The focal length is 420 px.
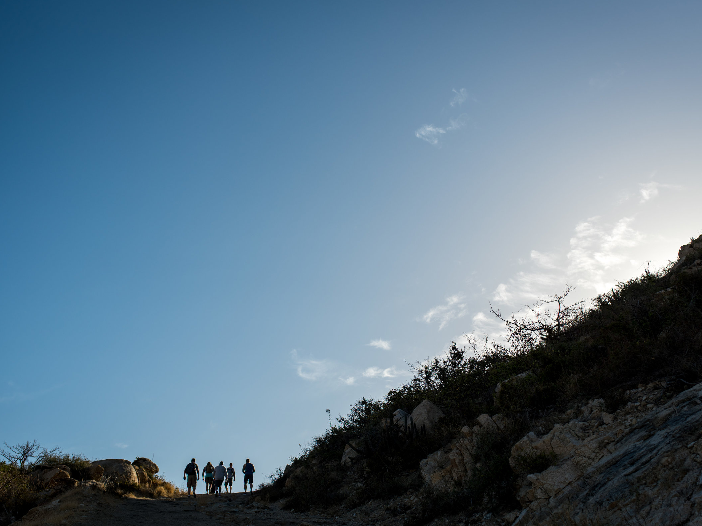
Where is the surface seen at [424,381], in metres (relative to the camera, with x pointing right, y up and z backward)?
(3.46, -5.48, -19.08)

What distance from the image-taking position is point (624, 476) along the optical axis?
6.13m

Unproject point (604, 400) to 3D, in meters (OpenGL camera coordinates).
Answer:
(5.63, -3.05, -8.95)

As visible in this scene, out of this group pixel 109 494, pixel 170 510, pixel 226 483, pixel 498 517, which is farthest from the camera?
pixel 226 483

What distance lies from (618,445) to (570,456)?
108 centimetres

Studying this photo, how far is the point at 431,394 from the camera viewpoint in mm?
17419

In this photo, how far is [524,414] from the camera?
10874mm

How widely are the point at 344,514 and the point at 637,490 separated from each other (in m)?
10.0

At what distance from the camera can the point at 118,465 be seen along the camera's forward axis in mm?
23503

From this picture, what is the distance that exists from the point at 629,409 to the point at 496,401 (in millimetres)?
4501

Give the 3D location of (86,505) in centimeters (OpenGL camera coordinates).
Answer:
(-977, -902, -1599)

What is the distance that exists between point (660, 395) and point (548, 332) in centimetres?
699

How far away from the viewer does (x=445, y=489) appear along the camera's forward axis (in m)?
11.0

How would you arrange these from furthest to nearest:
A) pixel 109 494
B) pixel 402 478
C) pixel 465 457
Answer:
pixel 109 494, pixel 402 478, pixel 465 457

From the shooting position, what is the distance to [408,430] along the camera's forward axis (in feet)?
50.5

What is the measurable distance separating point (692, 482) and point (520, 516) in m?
3.44

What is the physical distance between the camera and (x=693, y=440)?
5613 millimetres

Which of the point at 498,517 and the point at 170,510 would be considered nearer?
the point at 498,517

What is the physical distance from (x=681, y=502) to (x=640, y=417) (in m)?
3.11

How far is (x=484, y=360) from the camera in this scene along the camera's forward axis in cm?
1662

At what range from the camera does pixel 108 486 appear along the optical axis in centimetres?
2132

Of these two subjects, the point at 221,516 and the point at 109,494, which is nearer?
the point at 221,516

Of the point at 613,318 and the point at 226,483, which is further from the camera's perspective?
the point at 226,483
